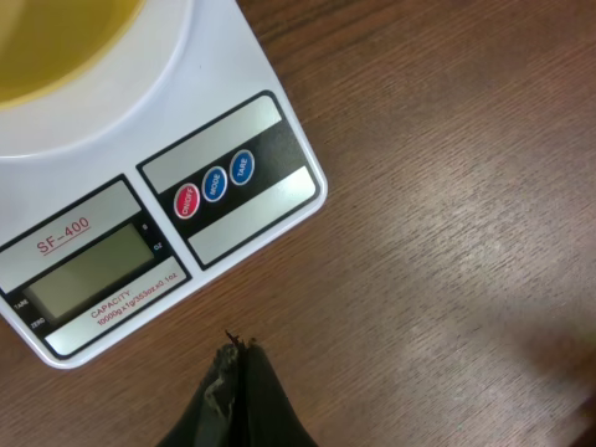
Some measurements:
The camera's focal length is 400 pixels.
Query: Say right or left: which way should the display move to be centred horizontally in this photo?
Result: Right
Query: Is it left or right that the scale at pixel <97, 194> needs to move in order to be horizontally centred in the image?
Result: Right
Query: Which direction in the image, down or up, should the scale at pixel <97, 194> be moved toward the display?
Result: Down
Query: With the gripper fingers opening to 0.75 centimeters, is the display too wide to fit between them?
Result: Yes
